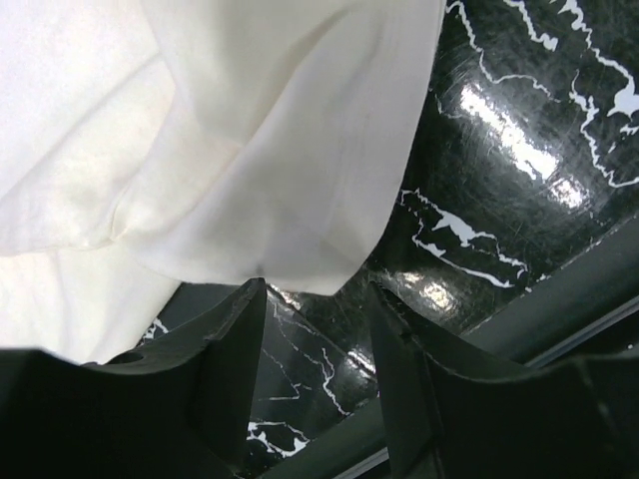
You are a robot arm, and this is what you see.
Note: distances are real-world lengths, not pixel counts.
the spot at (140, 40) to the spot at (9, 208) dist	10.1 cm.
the spot at (9, 208) z-depth	17.6 cm.
measured distance the spot at (195, 45) to the spot at (453, 170)	9.5 cm.
the spot at (195, 45) observed depth	11.1 cm.
the spot at (122, 282) depth estimate	18.2 cm.
